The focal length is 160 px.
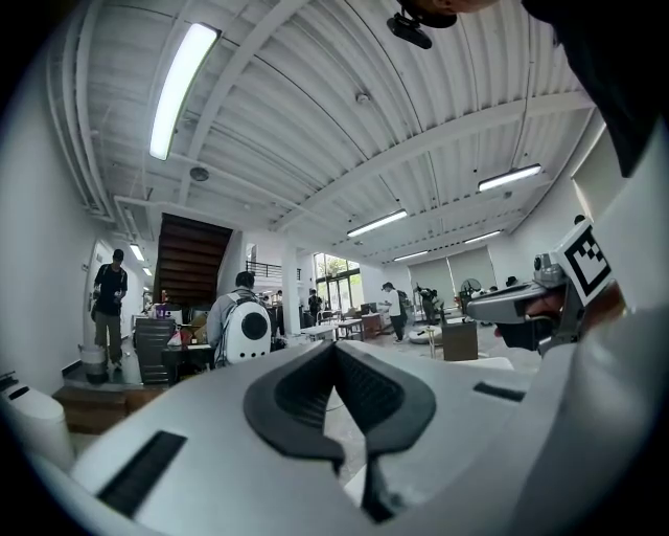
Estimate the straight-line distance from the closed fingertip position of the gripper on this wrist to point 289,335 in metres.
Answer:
2.66

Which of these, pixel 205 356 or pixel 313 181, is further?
pixel 313 181

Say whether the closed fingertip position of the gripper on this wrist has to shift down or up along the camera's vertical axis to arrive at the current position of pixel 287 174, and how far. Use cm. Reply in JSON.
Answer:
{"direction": "up", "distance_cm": 123.5}

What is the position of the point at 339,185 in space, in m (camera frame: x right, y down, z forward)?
(0.054, -1.076, 1.968)

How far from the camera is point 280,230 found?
2.82 meters

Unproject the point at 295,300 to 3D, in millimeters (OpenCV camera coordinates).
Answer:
(-755, 654, 2904)

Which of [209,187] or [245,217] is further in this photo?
[245,217]

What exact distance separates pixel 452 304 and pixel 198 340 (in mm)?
6619

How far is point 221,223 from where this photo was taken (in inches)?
85.14

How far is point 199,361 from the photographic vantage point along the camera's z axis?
1.19 m

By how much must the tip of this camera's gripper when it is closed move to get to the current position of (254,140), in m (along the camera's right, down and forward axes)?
(-0.833, -1.343, 1.151)

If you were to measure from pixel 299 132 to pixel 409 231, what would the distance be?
11.543ft

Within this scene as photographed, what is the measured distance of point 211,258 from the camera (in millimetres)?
2693

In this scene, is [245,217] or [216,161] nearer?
[216,161]

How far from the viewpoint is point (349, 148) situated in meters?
1.54

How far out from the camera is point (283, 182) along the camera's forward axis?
76.69 inches

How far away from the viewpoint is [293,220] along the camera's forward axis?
255.0cm

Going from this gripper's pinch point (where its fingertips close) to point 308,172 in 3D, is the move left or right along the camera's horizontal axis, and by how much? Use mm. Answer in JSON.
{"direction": "left", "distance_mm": 345}

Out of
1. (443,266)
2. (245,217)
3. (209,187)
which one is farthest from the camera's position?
(443,266)

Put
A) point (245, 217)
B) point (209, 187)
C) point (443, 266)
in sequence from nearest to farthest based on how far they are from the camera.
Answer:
point (209, 187), point (245, 217), point (443, 266)

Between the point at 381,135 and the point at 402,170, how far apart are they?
2.265 feet

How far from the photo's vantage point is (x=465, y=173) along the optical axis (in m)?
1.88

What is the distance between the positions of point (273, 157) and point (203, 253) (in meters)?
2.37

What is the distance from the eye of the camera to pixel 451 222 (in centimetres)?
352.2

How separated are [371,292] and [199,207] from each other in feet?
15.86

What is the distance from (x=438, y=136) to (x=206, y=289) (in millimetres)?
4595

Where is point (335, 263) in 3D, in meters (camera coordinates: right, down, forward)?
(-0.005, -0.114, 5.521)
